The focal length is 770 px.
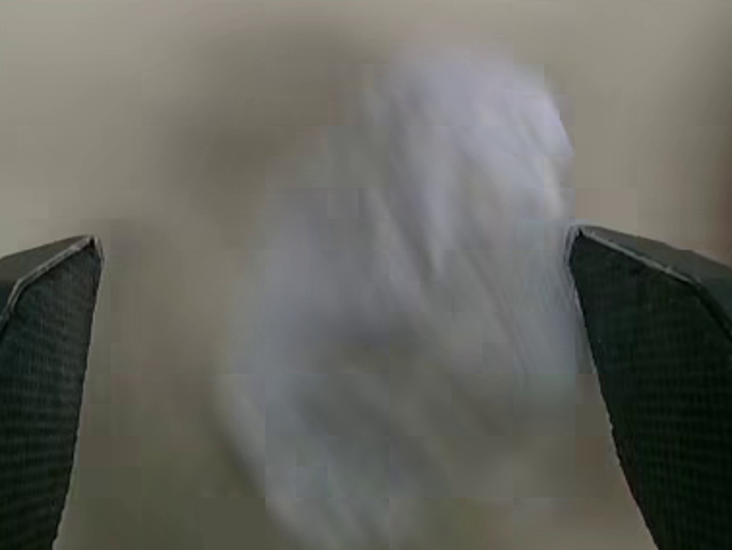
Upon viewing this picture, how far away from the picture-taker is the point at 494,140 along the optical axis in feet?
0.372

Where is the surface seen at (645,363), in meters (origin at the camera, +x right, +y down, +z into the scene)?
(0.029, 0.009, 0.086)

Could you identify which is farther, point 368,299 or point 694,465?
point 368,299

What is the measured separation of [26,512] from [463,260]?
0.061 m

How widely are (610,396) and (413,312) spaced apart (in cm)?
2.5

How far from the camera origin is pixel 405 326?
0.102 meters

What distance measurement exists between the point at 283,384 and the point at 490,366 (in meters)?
0.026

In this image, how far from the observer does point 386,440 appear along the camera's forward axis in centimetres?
9.8

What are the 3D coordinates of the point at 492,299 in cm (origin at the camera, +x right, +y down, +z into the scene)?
(1.6, 0.3, 10.2)

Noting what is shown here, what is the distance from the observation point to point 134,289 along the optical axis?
0.344 ft

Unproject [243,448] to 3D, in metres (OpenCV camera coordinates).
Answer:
(-0.015, 0.021, 0.096)

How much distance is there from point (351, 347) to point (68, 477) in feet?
0.129

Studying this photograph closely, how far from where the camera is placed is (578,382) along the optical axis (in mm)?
103

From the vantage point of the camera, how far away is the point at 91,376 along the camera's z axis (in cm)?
9.7

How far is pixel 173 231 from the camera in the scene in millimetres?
110

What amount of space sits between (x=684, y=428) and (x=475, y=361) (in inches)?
1.10

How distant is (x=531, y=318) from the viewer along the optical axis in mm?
103

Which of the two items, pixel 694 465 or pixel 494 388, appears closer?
pixel 694 465

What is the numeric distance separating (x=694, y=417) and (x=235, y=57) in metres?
0.090

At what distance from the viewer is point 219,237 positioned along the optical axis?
10.9 cm
